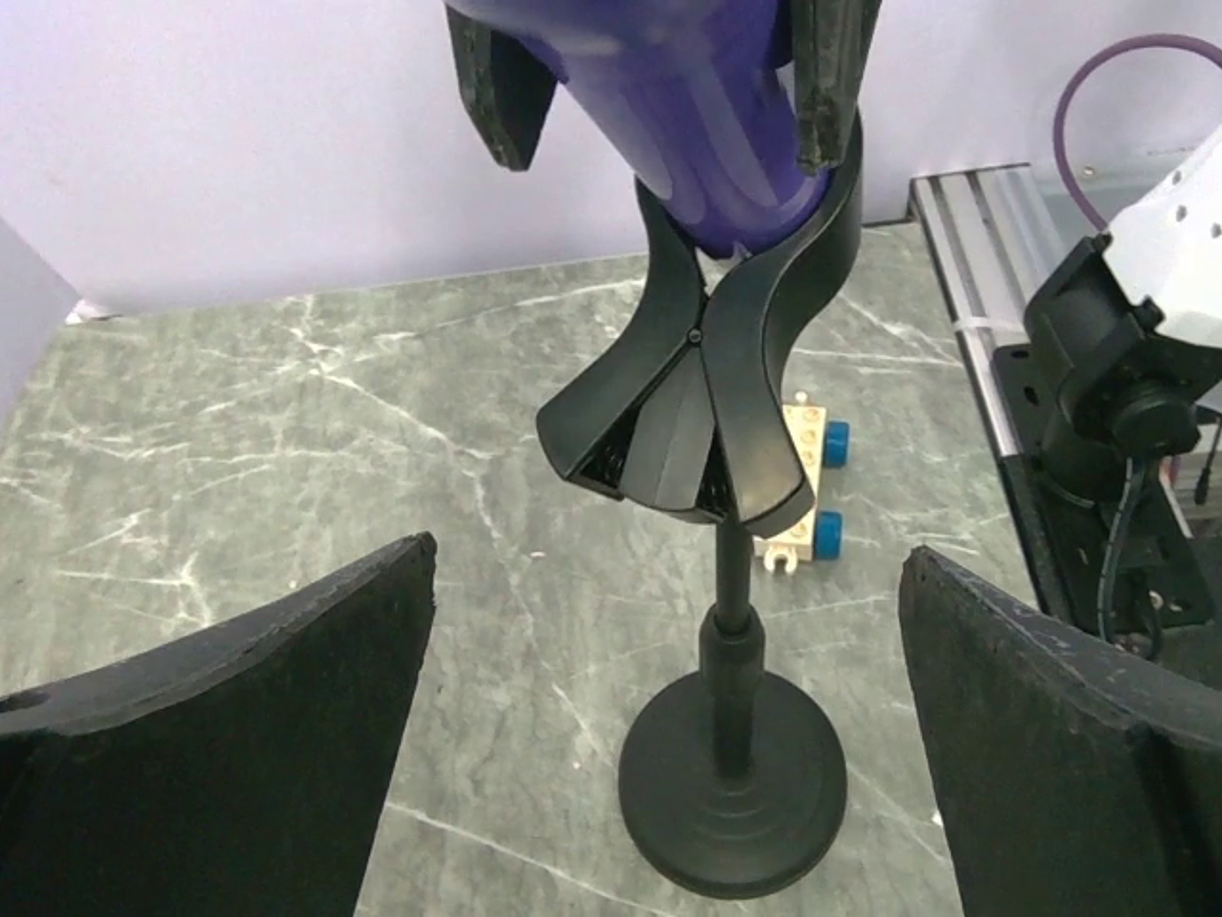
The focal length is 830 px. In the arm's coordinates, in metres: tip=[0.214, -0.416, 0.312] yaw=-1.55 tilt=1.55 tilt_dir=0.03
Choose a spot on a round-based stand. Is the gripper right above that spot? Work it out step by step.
Round-based stand: pixel (732, 831)
Going straight down, the gripper lands at: (772, 885)
Error right in the image ≈ -0.018 m
Error up in the image ≈ 0.022 m
Image right, in the arm's axes = (cos(yaw), sin(yaw)) = (cos(-1.55), sin(-1.55)) = (0.021, -1.000)
Image up, in the arm's axes = (-sin(yaw), cos(yaw)) = (1.000, 0.021)
Move = error right × image right + error up × image up = -0.018 × (0.021, -1.000) + 0.022 × (1.000, 0.021) = (0.022, 0.018) m
Goal = tip + move = (0.214, -0.416) + (0.022, 0.018) = (0.236, -0.398) m
Length of the move = √(0.022² + 0.018²) = 0.028 m
Lined up (within 0.02 m)? 0.028 ≥ 0.02, so no
